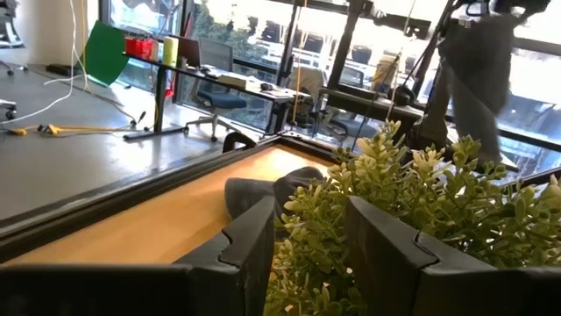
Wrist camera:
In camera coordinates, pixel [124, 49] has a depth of 106.6 in.
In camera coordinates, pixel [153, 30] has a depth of 163.1 in.
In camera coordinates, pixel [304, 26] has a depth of 134.9 in.
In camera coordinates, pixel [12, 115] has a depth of 112.9 in.
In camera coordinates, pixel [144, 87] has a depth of 172.1 in.
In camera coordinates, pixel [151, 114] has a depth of 149.1 in.
